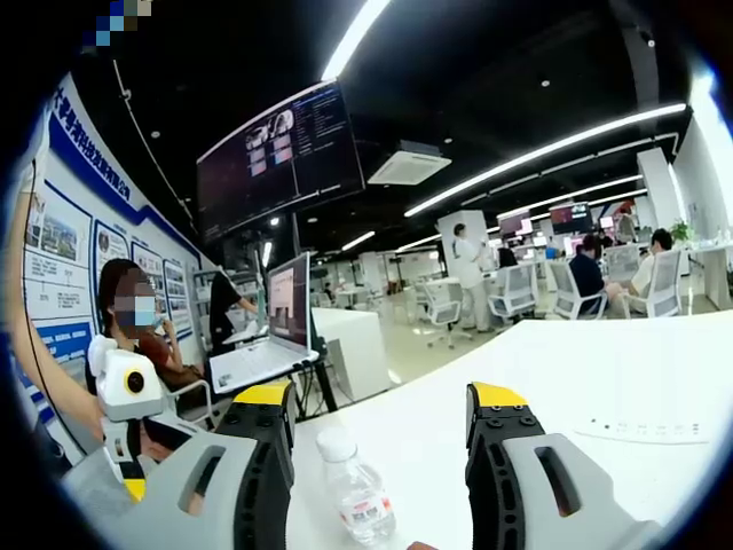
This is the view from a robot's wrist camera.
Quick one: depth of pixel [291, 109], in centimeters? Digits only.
51.9
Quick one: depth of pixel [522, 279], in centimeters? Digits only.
266.8
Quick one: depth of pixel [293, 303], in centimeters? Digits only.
60.4
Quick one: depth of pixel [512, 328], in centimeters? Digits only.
86.6
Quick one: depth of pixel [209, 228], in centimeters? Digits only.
65.9
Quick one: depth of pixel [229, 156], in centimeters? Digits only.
59.4
